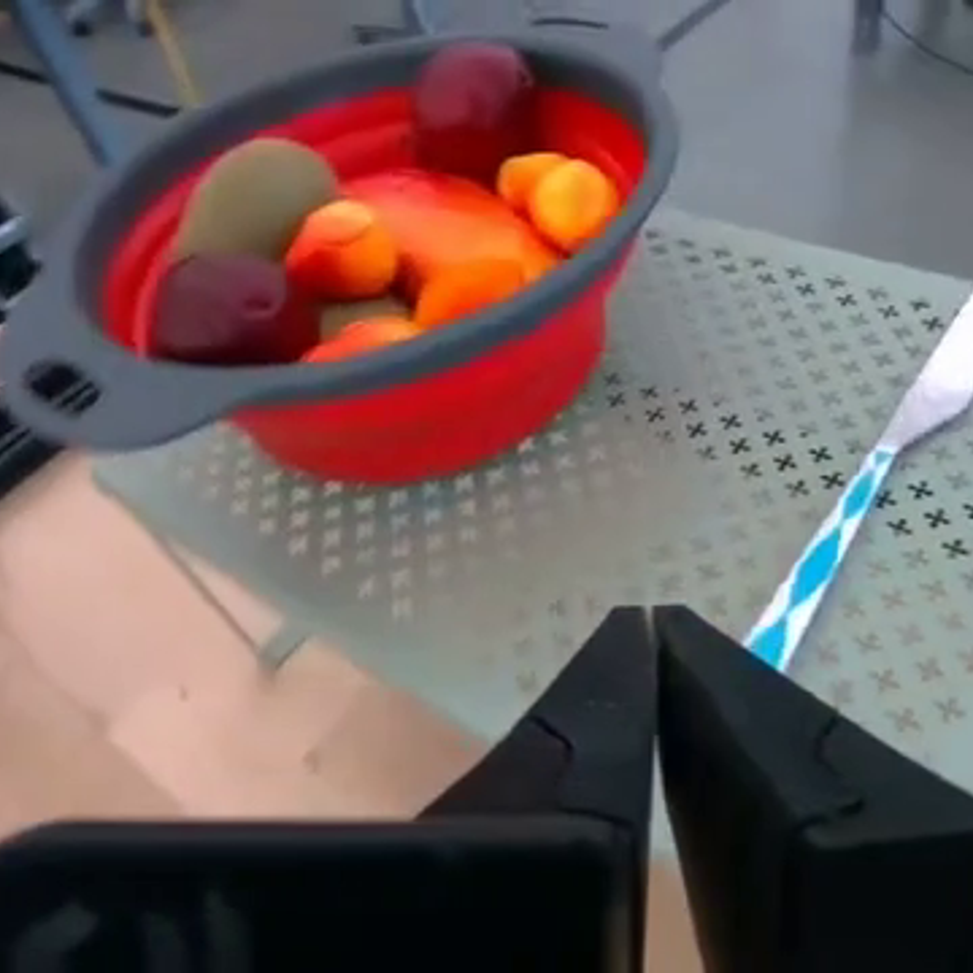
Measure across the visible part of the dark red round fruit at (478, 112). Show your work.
Actual span ≈ 4.2 cm
Edge pixels: (414, 112), (528, 112)
Span in the image = 528 - 414 = 114 px
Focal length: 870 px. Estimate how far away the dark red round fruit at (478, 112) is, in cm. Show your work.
Distance = focal length * actual span / span in the image = 870 * 4.2 / 114 = 32.1 cm
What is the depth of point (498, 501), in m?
0.284
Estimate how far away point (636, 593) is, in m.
0.252
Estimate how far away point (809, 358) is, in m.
0.303
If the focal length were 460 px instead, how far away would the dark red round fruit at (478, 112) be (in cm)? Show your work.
Distance = focal length * actual span / span in the image = 460 * 4.2 / 114 = 16.9 cm
